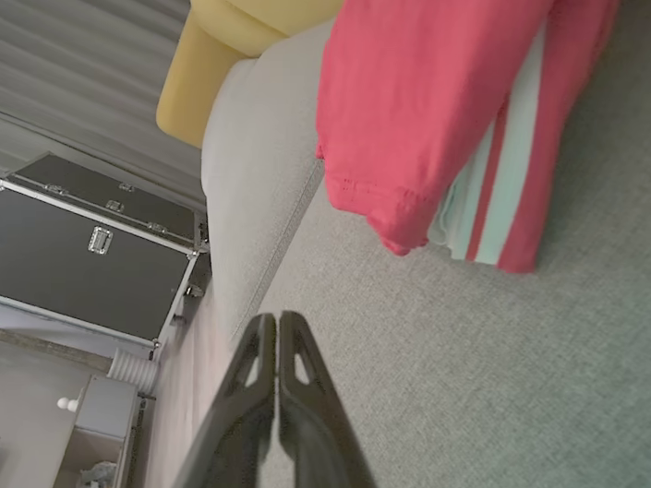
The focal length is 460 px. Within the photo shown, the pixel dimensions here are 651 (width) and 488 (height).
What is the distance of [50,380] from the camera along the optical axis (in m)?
3.071

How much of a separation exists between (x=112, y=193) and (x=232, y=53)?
3.905 feet

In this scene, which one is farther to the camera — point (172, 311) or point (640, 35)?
point (172, 311)

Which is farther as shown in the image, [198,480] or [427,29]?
[427,29]

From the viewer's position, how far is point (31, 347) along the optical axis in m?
3.154

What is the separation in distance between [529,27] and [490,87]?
19mm

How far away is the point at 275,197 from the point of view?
0.643 meters

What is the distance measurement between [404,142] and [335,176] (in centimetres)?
6.7

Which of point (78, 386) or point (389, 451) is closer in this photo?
point (389, 451)

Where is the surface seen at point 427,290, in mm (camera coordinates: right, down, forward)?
(45, 21, 211)

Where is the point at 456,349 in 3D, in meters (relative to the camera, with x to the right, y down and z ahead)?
(0.051, 0.042, 0.183)

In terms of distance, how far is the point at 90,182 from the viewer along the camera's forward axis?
9.681 feet

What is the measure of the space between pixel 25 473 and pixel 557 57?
316.2cm

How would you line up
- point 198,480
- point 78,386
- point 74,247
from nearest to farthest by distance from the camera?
point 198,480
point 74,247
point 78,386

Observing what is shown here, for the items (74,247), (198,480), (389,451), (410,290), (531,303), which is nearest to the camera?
(198,480)

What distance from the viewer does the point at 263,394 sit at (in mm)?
76

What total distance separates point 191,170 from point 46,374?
192.7 cm

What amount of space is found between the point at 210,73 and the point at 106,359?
7.351 ft

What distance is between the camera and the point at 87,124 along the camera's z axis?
131.40 inches

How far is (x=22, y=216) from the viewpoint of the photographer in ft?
7.776

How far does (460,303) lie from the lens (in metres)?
0.191

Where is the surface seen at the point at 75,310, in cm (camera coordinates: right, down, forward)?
(-153.1, 40.0, 260.7)

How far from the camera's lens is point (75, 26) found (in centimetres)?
313.7
